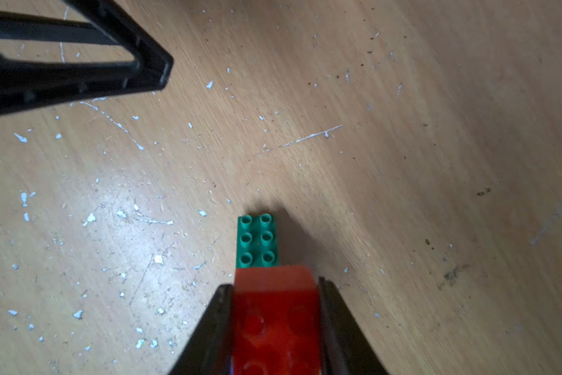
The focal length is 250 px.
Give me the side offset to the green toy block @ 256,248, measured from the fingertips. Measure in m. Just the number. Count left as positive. 0.008
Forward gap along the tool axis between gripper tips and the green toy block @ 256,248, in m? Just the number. 0.079
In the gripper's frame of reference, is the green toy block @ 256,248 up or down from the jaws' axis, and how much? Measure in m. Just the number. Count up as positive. -0.058
